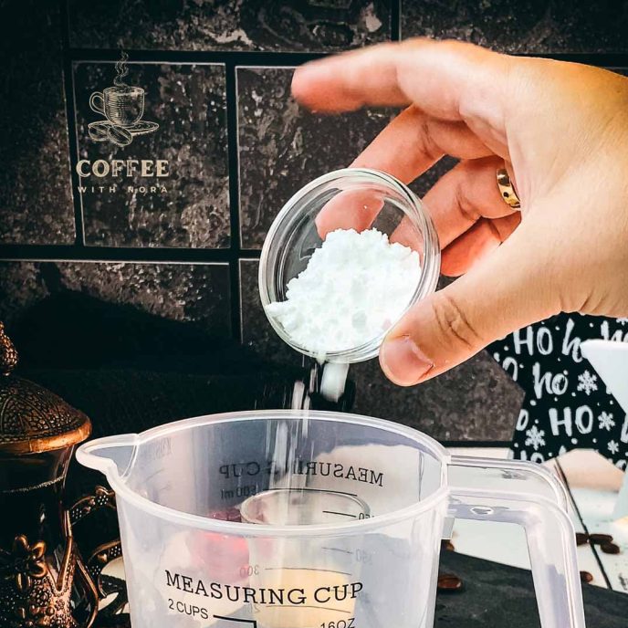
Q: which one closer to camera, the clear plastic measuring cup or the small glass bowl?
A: the clear plastic measuring cup
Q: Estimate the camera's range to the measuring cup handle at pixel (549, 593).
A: 344 mm
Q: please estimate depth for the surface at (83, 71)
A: 632 mm
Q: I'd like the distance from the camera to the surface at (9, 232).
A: 664 mm
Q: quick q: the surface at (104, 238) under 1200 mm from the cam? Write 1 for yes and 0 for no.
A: 1
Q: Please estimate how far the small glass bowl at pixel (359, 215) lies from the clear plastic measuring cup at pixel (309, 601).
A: 184 mm
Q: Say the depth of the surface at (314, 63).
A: 638 mm
